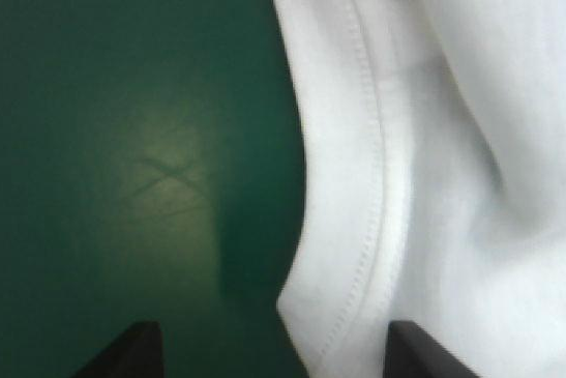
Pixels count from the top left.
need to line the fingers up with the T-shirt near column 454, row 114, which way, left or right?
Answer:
Right.
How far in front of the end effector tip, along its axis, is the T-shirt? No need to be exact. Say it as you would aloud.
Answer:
Twenty millimetres.
